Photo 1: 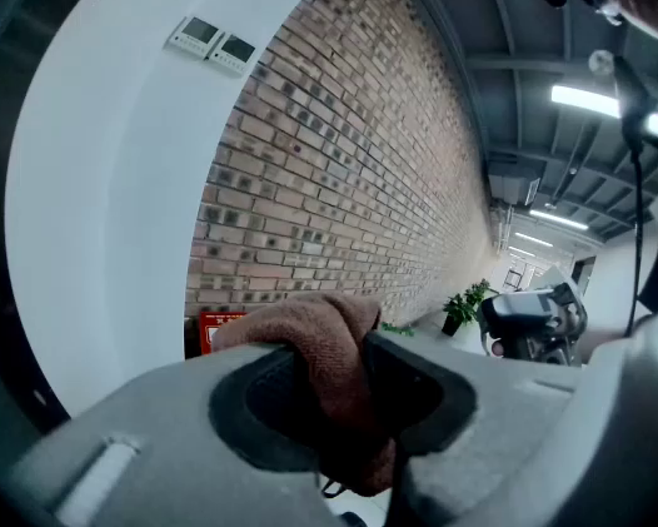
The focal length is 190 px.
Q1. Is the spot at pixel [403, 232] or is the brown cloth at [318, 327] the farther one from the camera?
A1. the spot at pixel [403, 232]

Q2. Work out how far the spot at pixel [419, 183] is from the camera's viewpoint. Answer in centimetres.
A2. 118.2 cm

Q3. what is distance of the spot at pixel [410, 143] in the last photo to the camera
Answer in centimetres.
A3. 96.0 cm

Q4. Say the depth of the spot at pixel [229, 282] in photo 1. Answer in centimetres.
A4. 66.6 cm

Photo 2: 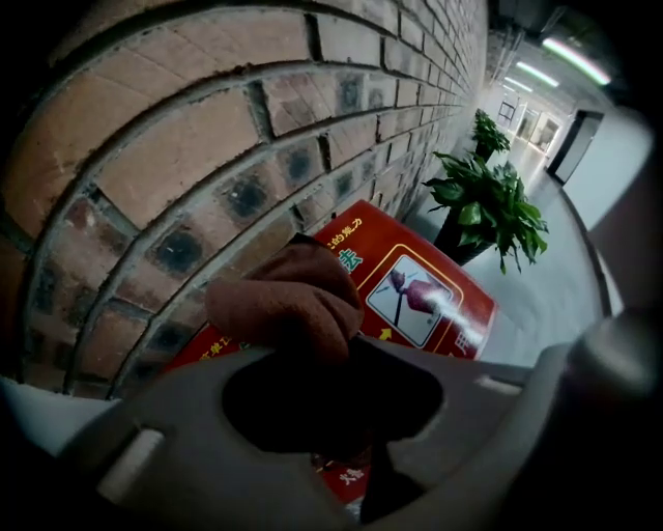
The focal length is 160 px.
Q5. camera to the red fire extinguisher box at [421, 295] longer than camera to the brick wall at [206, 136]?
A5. yep

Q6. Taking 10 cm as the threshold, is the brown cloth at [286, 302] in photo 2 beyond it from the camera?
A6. nope

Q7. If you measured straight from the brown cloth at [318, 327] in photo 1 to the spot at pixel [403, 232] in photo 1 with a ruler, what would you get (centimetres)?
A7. 132.8 cm

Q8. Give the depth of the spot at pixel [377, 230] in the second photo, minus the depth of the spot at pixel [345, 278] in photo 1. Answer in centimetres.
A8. -92.0 cm

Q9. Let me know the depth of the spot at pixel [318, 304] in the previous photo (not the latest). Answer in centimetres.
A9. 10.4 cm

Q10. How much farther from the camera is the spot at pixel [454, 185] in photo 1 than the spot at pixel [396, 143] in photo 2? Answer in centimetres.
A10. 136.5 cm

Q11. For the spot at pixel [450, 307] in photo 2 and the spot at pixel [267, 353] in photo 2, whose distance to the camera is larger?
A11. the spot at pixel [450, 307] in photo 2

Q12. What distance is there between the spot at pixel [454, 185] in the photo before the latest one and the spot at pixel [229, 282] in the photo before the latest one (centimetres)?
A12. 213.1 cm

